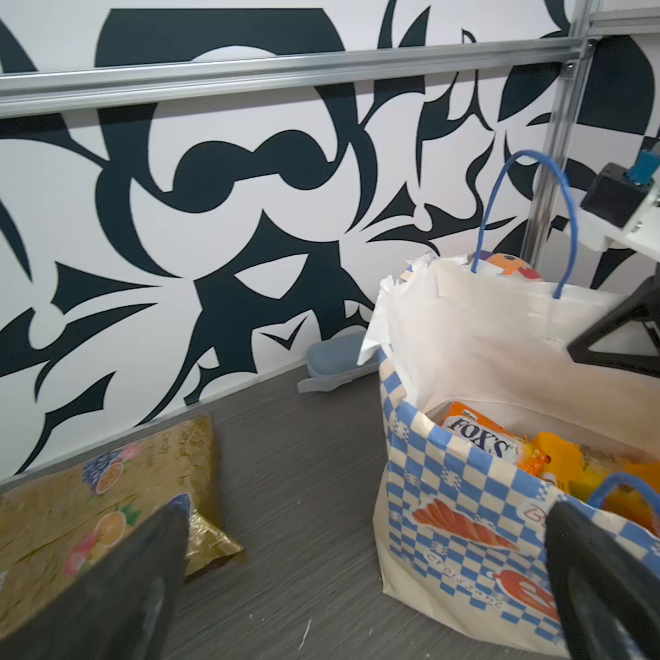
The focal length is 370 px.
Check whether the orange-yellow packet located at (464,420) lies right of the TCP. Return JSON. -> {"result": true}
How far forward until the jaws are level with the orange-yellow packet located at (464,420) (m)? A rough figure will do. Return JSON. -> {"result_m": 0.24}
